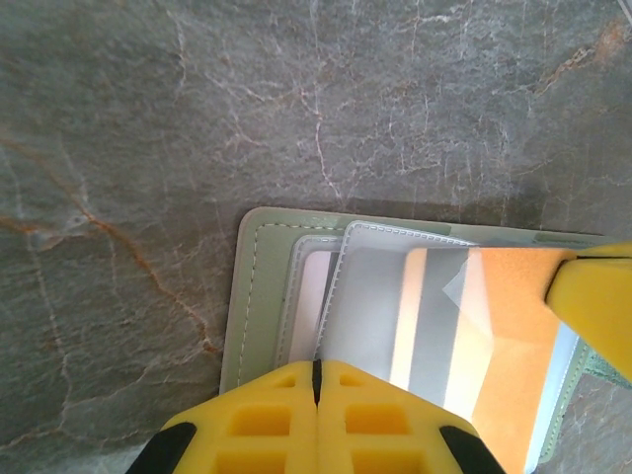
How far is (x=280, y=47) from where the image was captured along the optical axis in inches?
2.93

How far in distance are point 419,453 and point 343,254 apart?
4.5 centimetres

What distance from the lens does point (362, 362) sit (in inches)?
4.00

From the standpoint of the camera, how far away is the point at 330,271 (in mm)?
91

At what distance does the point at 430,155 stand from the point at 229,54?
5.6 centimetres

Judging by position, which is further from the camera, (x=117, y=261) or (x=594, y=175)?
(x=594, y=175)

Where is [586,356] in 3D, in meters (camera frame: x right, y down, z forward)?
(0.119, 0.051, 0.166)

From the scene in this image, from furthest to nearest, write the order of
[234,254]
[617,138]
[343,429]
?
[617,138] > [234,254] > [343,429]

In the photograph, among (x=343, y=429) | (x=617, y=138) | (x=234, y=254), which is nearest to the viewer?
(x=343, y=429)

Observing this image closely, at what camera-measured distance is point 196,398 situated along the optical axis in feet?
0.29

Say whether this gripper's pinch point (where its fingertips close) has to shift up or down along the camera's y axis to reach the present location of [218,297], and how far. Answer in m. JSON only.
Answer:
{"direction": "up", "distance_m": 0.022}

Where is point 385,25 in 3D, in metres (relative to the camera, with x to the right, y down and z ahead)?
(0.016, -0.046, 0.083)

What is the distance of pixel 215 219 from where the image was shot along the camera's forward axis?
0.08 m

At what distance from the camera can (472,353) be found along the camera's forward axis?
11.7 centimetres

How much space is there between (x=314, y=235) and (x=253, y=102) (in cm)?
3.1

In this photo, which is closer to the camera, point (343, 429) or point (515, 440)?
point (343, 429)

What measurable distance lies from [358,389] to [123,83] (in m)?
0.07

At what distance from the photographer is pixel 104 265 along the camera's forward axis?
0.233 ft

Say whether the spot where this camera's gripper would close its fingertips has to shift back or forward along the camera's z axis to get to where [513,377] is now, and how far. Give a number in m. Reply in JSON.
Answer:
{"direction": "forward", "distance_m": 0.034}

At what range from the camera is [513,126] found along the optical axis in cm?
11.1

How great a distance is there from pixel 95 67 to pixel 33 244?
0.03 meters

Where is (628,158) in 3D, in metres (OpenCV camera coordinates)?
(0.121, -0.030, 0.147)

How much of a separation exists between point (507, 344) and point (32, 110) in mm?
131

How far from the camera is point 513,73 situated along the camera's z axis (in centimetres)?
10.5

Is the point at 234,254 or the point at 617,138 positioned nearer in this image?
the point at 234,254

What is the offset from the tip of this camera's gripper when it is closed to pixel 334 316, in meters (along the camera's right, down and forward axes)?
(0.004, -0.016, 0.001)

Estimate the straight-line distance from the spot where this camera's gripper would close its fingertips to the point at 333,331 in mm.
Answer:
13
